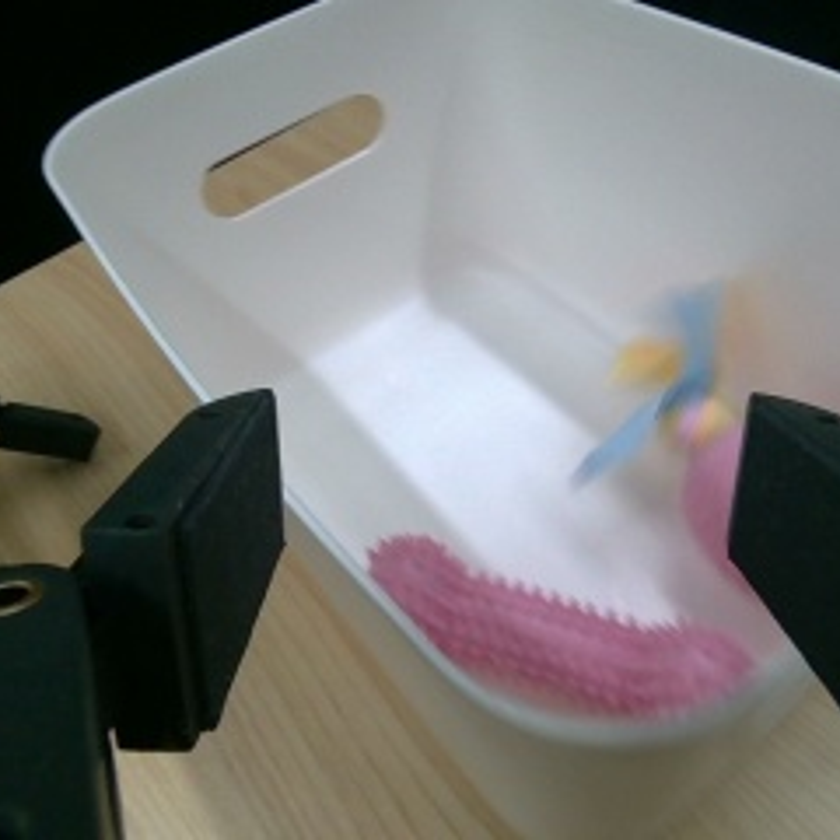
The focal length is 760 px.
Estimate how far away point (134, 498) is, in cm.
7.4
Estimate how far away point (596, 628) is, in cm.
25.1
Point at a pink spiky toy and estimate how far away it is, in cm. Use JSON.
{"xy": [624, 670], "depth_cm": 24.0}
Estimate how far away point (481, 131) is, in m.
0.324
